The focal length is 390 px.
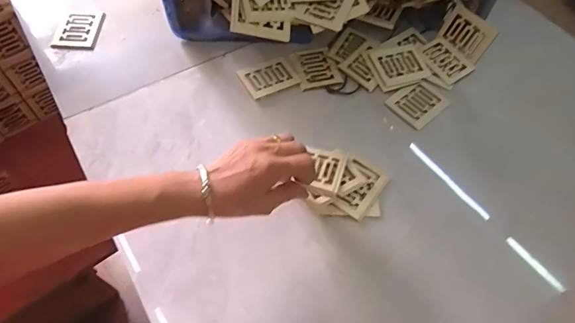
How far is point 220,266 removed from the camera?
44.8 centimetres

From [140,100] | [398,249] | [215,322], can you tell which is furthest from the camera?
[140,100]

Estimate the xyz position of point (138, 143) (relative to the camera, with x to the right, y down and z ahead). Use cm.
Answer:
(-20.1, -2.5, 52.4)

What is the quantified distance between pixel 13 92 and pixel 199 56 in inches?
15.48

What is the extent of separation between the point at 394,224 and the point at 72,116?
45.7cm

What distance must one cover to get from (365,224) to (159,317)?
25.7 cm

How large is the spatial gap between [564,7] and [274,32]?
0.605 metres

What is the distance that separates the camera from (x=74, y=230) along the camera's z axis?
31.1 centimetres

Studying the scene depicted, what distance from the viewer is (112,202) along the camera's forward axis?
0.319m

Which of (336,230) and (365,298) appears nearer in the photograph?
(365,298)

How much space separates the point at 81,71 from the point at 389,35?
1.602 feet

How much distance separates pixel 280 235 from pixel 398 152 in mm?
203

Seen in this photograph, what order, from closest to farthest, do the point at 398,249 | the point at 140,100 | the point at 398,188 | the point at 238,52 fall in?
the point at 398,249
the point at 398,188
the point at 140,100
the point at 238,52

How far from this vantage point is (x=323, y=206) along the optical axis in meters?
0.482

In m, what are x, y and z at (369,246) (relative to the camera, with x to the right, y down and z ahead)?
(0.098, 0.102, 0.463)

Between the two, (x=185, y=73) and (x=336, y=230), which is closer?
(x=336, y=230)

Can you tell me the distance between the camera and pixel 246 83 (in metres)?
0.580

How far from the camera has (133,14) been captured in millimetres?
633

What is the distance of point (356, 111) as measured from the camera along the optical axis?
57.2 centimetres

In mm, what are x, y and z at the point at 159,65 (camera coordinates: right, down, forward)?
(-195, -145, 589)

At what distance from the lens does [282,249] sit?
0.460 metres

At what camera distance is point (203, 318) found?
0.417 metres

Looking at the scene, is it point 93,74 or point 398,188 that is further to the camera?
point 93,74
